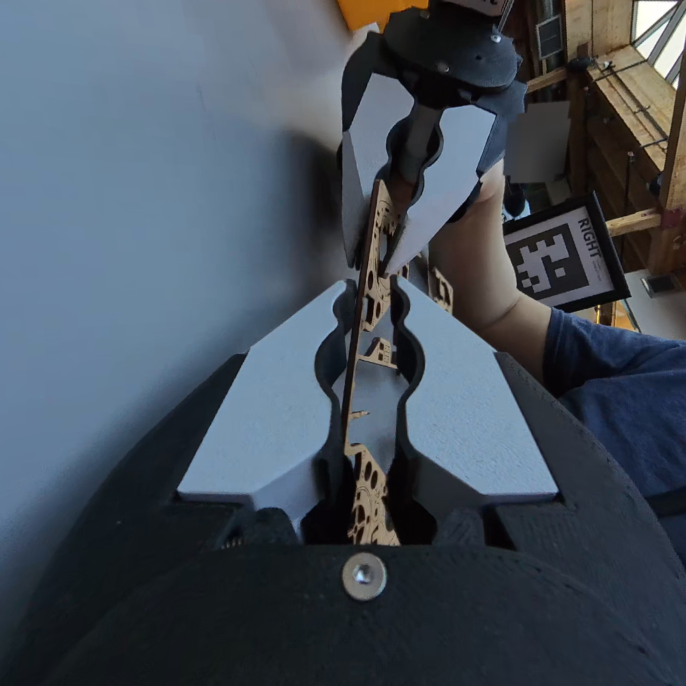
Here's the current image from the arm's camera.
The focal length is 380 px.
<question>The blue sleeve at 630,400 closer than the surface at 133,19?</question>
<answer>no</answer>
